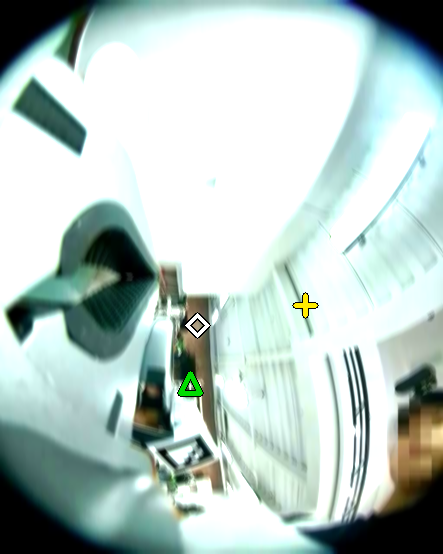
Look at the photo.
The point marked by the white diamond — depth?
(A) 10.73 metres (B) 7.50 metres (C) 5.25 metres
C
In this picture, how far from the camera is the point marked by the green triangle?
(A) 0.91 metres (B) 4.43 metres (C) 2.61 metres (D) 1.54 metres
B
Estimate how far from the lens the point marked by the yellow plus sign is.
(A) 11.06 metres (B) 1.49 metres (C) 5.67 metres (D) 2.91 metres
B
